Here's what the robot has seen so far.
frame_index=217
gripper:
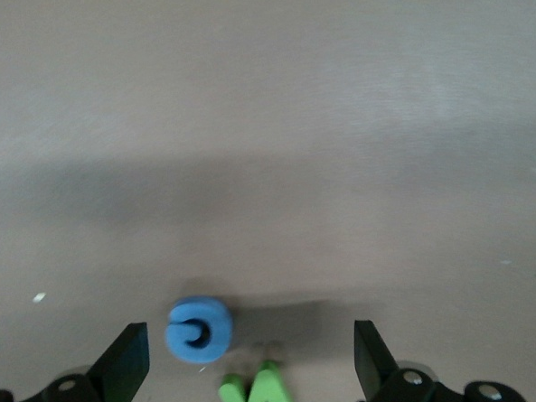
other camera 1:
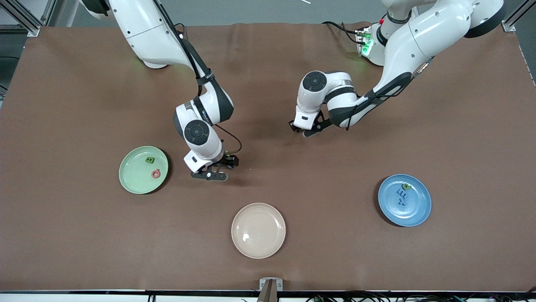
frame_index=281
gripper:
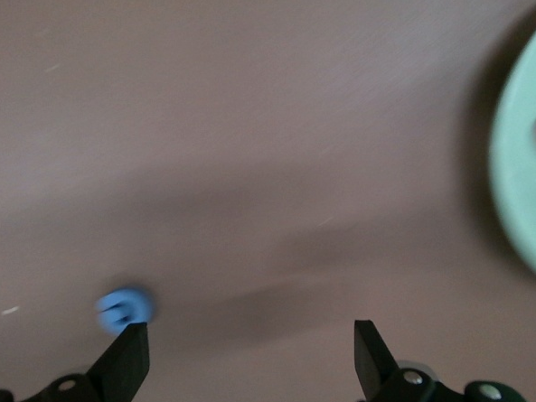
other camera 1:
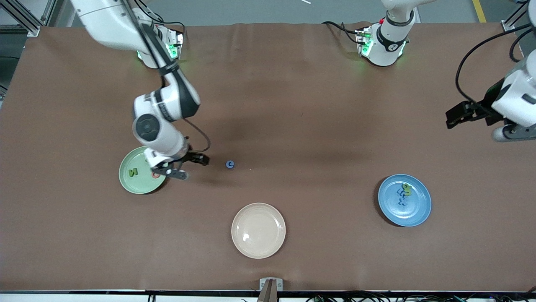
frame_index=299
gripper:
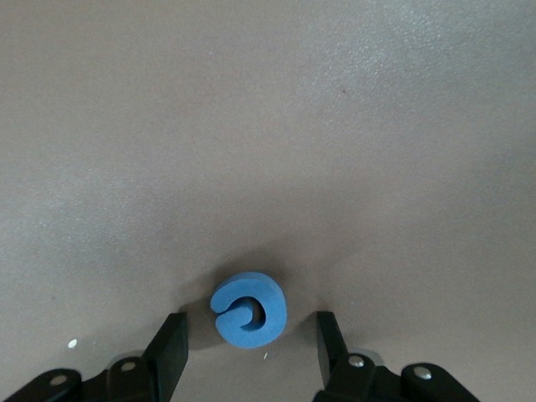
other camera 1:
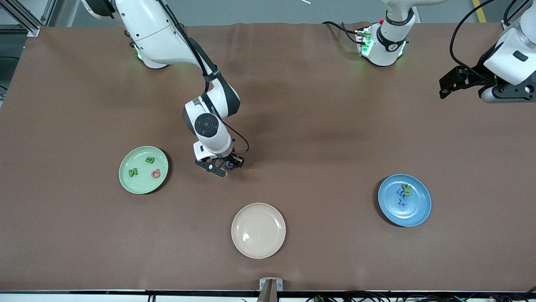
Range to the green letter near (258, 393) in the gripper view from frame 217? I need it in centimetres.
17.2 centimetres

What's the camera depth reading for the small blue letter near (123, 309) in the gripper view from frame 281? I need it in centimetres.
23.5 centimetres

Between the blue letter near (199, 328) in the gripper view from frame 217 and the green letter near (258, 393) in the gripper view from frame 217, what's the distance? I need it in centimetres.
4.5 centimetres

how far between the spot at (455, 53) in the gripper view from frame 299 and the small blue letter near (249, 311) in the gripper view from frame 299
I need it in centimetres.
13.2 centimetres

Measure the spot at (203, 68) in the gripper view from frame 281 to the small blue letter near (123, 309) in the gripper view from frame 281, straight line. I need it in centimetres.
16.5 centimetres

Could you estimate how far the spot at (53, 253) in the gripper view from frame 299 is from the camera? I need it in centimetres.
15.6 centimetres

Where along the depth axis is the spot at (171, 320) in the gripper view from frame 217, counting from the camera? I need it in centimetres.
16.8 centimetres

